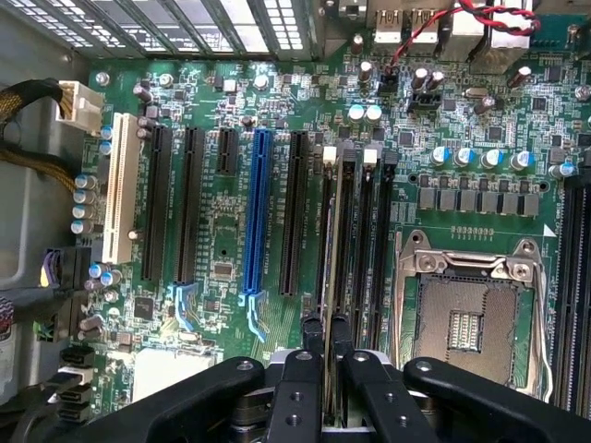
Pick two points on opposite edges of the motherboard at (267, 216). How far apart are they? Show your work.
True span ≈ 27.2 cm
Opposite edges: (73, 223), (564, 207)
Span in the image = √((564 - 73)² + (223 - 207)²) = 491 px
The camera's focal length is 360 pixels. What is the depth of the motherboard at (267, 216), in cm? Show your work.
Depth = focal length · true span / span in the image = 360 · 27.2 / 491 = 19.9 cm
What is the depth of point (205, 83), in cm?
21.3
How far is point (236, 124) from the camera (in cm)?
21.1
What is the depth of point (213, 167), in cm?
21.3
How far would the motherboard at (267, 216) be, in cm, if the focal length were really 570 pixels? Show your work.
Depth = focal length · true span / span in the image = 570 · 27.2 / 491 = 31.6 cm
